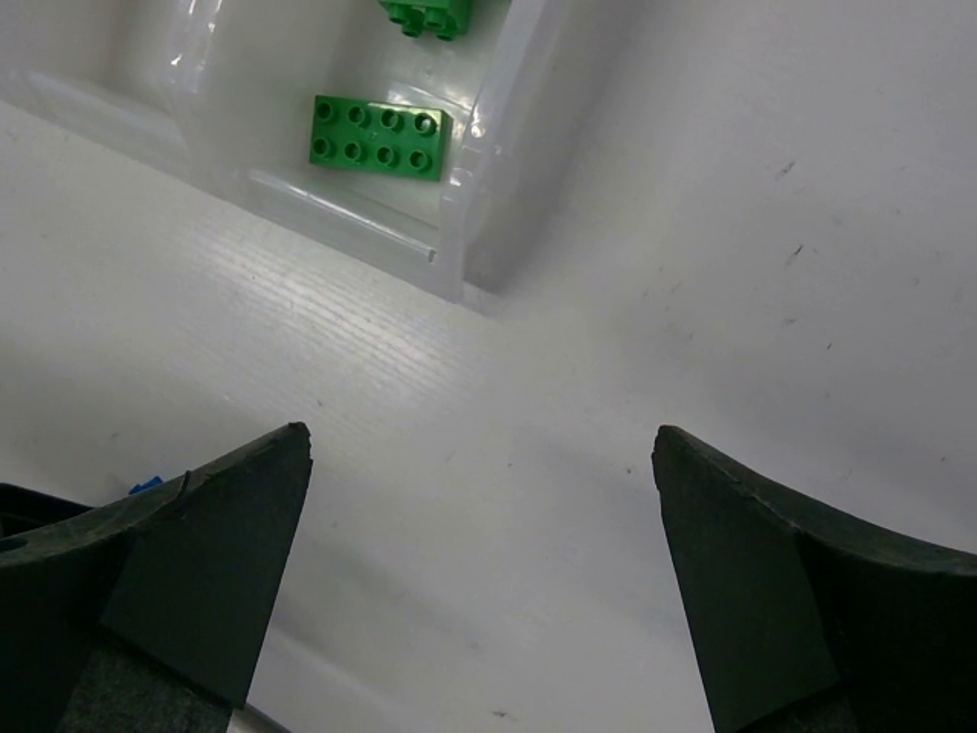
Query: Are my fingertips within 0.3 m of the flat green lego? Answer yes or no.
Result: Yes.
